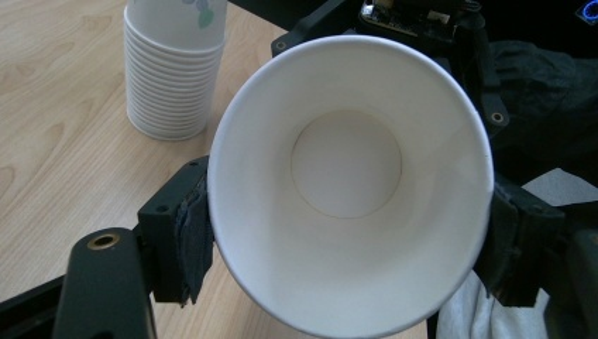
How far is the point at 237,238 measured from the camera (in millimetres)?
85

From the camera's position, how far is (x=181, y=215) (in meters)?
0.070

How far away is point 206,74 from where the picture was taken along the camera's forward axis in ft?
0.813

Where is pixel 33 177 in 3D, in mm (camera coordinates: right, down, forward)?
(-191, 5, 218)

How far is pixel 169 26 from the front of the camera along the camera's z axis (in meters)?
0.205

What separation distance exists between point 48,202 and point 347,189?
0.211 meters

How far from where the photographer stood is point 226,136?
0.259 ft

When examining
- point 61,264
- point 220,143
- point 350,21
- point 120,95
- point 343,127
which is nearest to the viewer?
point 220,143

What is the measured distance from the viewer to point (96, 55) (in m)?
0.309

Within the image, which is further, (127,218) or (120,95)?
(120,95)

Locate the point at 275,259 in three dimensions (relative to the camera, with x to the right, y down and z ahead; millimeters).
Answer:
(-7, 27, 91)

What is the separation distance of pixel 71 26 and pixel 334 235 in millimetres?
371

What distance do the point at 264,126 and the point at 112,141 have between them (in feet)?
0.722

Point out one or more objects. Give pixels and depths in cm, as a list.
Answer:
- cup (346, 191): 13.3 cm

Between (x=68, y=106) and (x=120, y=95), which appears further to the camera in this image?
(x=120, y=95)

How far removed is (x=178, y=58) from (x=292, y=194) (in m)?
0.152

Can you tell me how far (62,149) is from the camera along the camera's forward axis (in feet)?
0.781

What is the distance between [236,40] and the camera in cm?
42.2
